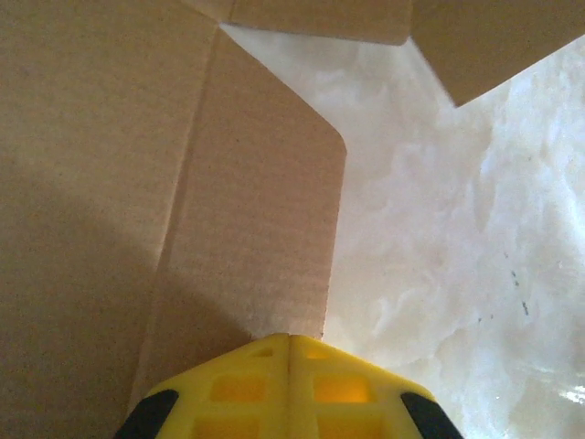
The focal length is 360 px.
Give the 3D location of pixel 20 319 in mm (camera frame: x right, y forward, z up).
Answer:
(-54, 72, -20)

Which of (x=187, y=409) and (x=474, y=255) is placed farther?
(x=474, y=255)

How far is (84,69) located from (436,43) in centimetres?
12.3

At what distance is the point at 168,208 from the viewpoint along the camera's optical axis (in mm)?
90

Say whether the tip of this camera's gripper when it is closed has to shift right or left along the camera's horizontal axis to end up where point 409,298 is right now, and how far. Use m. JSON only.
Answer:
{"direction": "right", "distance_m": 0.042}

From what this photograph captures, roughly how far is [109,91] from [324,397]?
8.5 centimetres

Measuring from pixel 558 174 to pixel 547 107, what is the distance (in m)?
0.037

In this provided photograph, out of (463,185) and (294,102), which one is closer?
(294,102)

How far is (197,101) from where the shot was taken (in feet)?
0.319

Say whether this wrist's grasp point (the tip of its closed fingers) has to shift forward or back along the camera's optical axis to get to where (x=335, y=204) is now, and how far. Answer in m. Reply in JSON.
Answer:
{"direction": "forward", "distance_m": 0.021}

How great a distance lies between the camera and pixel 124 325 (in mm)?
81

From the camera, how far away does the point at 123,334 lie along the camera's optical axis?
0.081 m

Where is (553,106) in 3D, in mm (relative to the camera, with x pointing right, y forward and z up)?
(148, 196, 64)

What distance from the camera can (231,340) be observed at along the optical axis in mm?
93

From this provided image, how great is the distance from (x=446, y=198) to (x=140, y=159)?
0.113 meters

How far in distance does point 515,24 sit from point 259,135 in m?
0.094

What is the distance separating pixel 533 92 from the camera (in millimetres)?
188

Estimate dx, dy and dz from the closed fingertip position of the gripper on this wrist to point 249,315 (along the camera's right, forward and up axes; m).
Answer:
(-0.011, 0.002, 0.009)

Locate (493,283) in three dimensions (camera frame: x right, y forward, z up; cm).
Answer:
(8.6, 14.9, -2.5)

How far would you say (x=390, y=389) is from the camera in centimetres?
6.5

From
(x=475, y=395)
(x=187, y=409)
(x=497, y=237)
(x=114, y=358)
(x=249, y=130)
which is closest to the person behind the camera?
(x=187, y=409)

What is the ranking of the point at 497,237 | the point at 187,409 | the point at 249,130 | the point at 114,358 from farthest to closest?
the point at 497,237 → the point at 249,130 → the point at 114,358 → the point at 187,409

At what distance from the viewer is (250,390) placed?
0.072m

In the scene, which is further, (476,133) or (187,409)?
(476,133)

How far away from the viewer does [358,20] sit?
12.8cm

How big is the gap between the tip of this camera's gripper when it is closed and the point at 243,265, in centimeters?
2.6

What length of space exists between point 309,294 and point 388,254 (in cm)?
3.5
